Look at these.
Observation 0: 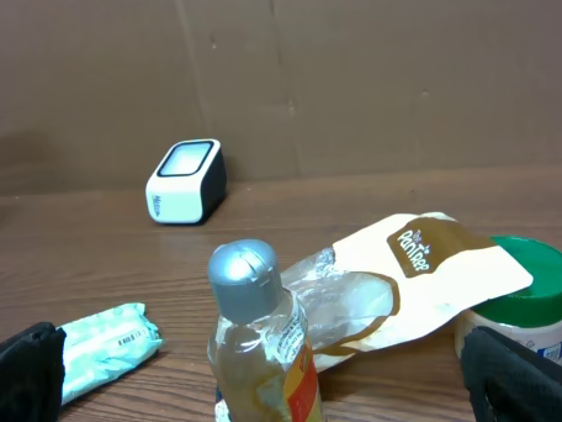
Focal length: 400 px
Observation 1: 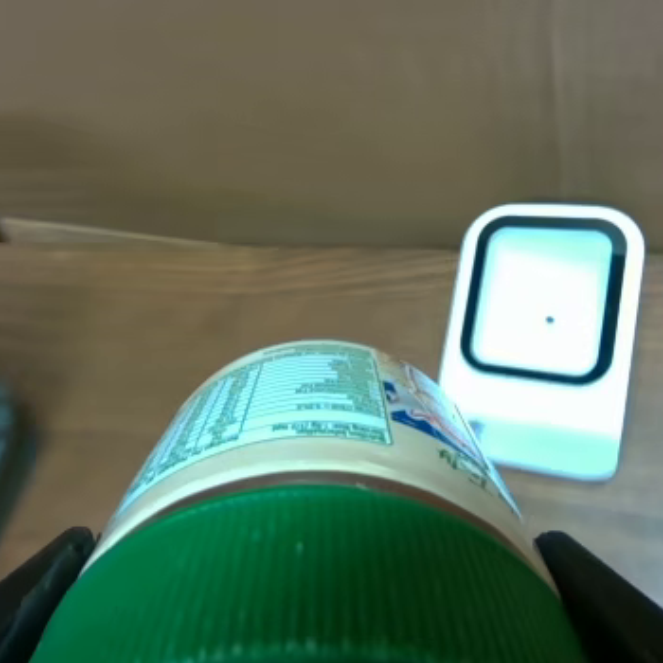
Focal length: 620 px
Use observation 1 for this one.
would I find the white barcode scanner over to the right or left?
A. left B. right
B.
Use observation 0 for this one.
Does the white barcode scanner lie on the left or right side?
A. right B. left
B.
